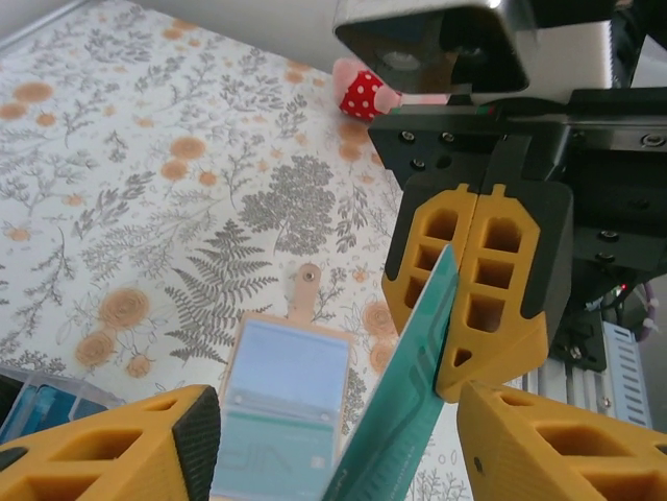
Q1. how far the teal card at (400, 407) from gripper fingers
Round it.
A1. Estimated at 2 centimetres.

